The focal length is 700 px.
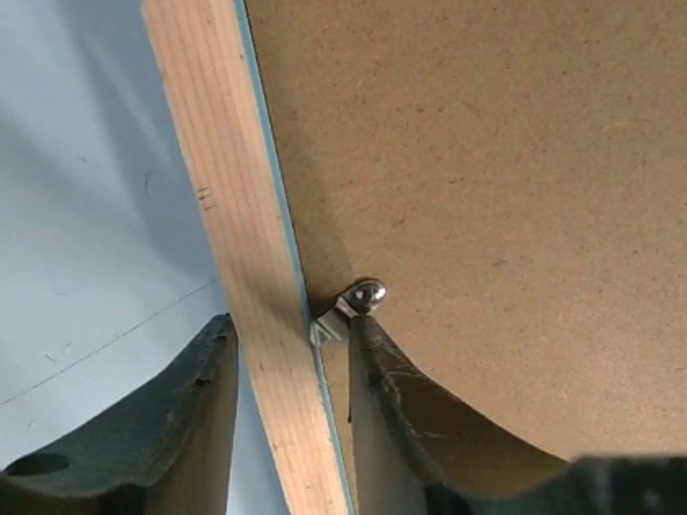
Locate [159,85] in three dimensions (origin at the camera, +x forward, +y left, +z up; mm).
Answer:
(130, 35, 33)

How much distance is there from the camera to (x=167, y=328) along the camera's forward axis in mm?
165

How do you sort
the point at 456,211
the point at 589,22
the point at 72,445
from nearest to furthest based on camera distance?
the point at 72,445
the point at 589,22
the point at 456,211

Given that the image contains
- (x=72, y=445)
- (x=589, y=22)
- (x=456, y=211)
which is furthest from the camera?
(x=456, y=211)

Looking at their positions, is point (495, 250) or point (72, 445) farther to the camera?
point (495, 250)

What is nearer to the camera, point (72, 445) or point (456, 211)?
point (72, 445)

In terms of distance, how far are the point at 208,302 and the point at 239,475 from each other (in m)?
0.062

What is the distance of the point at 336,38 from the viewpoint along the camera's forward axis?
118 millimetres

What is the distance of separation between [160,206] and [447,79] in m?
0.064

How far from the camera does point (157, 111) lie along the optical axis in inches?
5.24

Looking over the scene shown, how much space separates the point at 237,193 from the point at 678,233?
0.087m

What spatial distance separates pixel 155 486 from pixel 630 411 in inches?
5.50

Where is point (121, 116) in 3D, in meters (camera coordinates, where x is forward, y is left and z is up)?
(0.133, 0.043, 0.027)

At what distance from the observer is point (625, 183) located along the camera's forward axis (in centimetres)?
13.5

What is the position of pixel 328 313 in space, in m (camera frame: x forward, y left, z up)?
(0.150, 0.003, -0.012)

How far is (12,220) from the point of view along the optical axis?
0.146m

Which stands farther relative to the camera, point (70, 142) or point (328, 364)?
point (328, 364)

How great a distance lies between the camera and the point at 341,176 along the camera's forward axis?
0.437 ft

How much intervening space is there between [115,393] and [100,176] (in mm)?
63

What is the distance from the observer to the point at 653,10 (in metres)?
0.117

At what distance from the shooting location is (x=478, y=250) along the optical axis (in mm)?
143

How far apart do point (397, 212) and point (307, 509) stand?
0.270 ft

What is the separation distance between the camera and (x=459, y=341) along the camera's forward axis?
15.7cm
